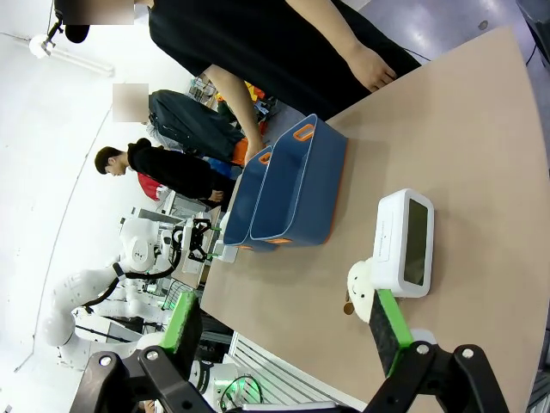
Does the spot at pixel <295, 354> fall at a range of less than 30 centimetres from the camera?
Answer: no
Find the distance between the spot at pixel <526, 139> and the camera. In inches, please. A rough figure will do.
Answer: about 12 inches
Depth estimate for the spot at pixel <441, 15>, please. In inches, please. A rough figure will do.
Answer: about 65 inches
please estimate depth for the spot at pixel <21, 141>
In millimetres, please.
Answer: about 3793 millimetres
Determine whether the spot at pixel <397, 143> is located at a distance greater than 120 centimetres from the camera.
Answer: no
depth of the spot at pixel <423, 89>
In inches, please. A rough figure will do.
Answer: about 20 inches
